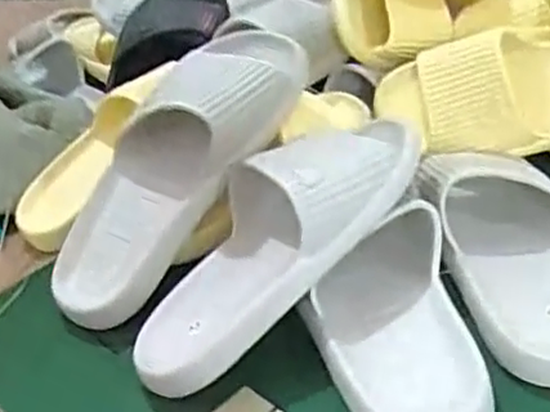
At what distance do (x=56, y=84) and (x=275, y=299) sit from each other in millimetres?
643

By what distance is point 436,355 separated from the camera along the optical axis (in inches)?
18.59

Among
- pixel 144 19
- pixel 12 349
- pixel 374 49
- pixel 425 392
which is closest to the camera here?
pixel 425 392

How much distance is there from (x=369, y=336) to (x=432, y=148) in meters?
0.23

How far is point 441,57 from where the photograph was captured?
649 millimetres

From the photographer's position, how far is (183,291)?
21.24 inches

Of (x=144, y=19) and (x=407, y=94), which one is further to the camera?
(x=144, y=19)

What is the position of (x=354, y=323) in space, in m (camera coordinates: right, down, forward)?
(0.055, 0.080, 0.507)

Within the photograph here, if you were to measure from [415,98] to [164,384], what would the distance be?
1.130 feet

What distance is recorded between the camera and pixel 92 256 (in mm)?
573

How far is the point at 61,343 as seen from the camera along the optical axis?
547 mm

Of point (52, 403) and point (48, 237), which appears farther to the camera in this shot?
point (48, 237)

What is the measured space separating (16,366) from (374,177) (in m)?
0.29

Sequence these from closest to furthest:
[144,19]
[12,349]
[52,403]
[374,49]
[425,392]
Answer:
[425,392] < [52,403] < [12,349] < [374,49] < [144,19]

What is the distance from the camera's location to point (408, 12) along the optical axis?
716mm

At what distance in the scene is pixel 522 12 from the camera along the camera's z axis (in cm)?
69.3

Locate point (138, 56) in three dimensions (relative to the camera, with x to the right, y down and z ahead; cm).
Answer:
(-14.8, -16.3, 81.0)

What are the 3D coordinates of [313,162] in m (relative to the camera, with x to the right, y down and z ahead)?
(0.027, -0.030, 0.523)

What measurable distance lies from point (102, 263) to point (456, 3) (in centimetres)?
44.4

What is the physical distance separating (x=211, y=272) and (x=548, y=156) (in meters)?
0.33

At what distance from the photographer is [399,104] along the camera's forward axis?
0.67 meters

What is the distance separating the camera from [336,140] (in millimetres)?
549
